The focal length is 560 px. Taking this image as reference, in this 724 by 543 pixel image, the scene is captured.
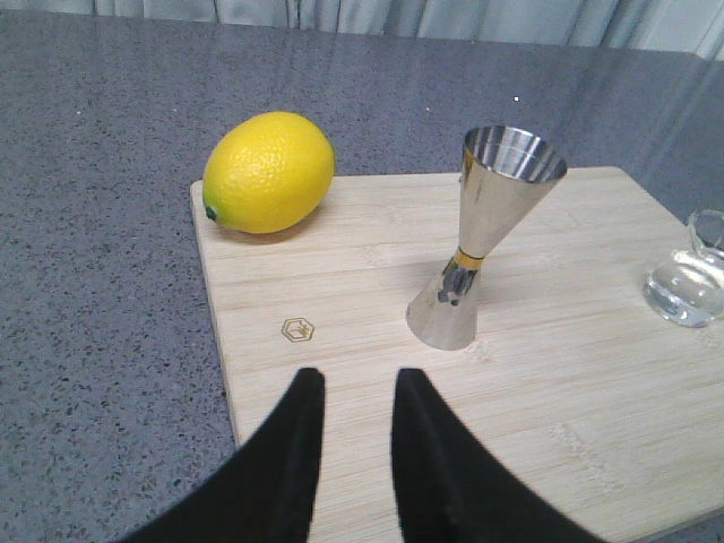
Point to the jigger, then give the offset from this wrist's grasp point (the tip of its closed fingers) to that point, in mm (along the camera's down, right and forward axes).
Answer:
(482, 255), offset (-30, 60, 161)

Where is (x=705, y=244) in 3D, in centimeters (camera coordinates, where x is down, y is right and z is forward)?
(-0.2, 20.6, 33.9)

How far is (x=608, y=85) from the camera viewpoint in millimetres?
719

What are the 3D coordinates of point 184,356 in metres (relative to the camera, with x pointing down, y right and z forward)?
(0.057, -0.094, 0.294)

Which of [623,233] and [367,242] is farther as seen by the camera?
[623,233]

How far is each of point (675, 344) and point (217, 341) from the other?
274 mm

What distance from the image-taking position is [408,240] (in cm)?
37.5

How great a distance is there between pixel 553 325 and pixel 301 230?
0.548 ft

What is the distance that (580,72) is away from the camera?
73.7 centimetres

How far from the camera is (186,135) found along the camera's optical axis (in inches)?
17.78

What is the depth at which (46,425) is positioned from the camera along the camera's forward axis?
25.4 centimetres

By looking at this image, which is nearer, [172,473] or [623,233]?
[172,473]

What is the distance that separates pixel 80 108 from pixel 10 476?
1.015 ft

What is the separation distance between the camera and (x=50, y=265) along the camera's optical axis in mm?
325

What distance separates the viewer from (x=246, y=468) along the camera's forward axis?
76 millimetres

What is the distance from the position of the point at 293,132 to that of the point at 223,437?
16.9 cm

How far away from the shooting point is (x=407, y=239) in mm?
375
